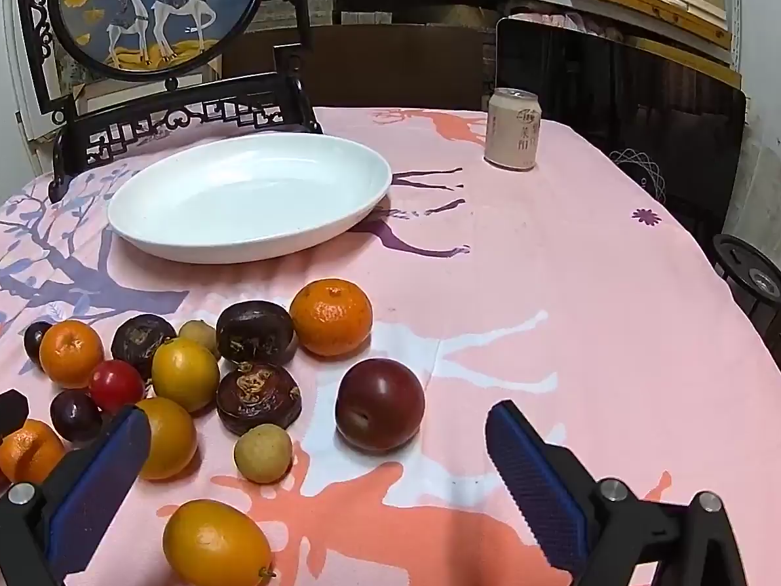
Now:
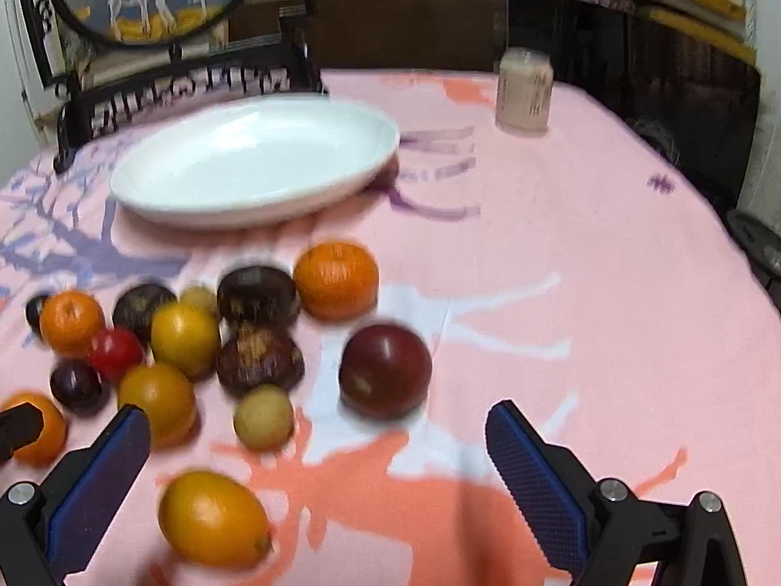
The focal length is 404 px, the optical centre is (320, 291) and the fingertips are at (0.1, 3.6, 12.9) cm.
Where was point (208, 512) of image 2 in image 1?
[211, 540]
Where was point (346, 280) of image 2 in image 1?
[342, 318]
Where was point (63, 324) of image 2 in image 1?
[63, 355]
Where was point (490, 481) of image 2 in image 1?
[481, 509]
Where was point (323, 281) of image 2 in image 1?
[319, 319]
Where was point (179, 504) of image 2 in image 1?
[183, 532]
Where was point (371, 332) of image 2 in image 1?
[367, 368]
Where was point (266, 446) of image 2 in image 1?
[266, 479]
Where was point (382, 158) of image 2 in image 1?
[374, 196]
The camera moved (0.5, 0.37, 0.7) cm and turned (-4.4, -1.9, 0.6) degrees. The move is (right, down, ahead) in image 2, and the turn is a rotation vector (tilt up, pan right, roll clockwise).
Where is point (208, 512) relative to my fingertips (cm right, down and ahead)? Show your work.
Match in image 1: (211, 540)
Lens distortion: too large to triangulate
Depth: about 11.3 cm
Right of the camera: about -3.6 cm
Down from the camera: about 7.1 cm
From the fingertips = (right, down, depth) - fingertips = (-3.6, 7.1, 11.3) - (0.1, 3.6, 12.9) = (-3.7, 3.5, -1.6) cm
Between the fingers? no
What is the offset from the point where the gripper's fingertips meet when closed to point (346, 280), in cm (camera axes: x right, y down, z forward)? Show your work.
Match in image 1: (342, 318)
Lens distortion: too large to triangulate
Depth: about 19.7 cm
Right of the camera = (x - centre x) * depth / focal length = (346 - 320) * 19.7 / 404 = 1.3 cm
Down from the camera = (y - centre y) * depth / focal length = (280 - 291) * 19.7 / 404 = -0.5 cm
From the fingertips = (right, down, depth) - fingertips = (1.3, -0.5, 19.7) - (0.1, 3.6, 12.9) = (1.2, -4.1, 6.8) cm
Between the fingers? no
